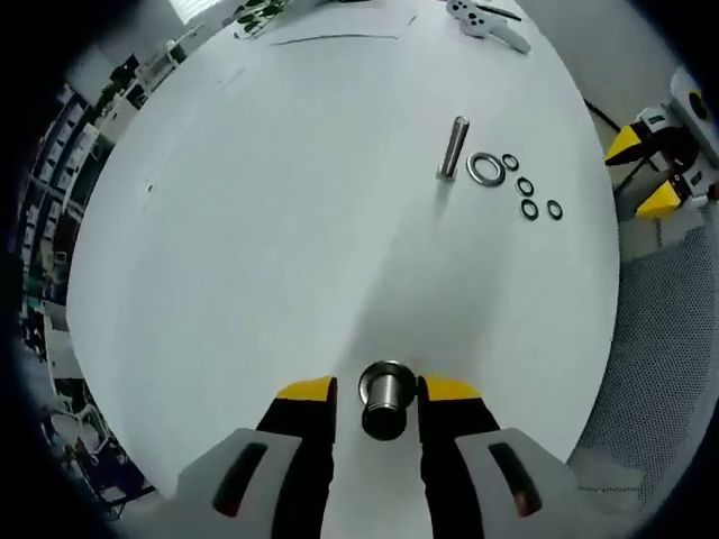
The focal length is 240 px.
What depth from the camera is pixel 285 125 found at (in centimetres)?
20.3

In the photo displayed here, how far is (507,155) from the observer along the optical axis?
17.4 centimetres

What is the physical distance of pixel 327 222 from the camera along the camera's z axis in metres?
0.176

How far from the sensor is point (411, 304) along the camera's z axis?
0.160m

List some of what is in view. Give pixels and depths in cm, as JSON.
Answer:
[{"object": "metal nut", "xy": [384, 400], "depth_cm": 9.6}, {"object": "desk", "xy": [281, 247], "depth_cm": 17.6}]

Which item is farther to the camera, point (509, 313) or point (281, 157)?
point (281, 157)

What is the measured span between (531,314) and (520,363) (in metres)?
0.038

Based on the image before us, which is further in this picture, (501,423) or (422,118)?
(422,118)

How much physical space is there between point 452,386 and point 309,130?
236 mm

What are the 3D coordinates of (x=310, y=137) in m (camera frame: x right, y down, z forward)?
(-0.058, -0.129, 0.195)

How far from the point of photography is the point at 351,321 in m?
0.161

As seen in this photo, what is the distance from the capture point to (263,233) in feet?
0.591

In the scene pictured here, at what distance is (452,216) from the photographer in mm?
169

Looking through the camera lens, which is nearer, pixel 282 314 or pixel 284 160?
pixel 282 314

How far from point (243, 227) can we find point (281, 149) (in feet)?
0.275

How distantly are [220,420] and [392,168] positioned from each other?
0.886 ft

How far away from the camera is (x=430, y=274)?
0.162 meters

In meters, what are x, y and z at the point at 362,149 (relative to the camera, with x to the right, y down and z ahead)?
(-0.008, -0.106, 0.186)
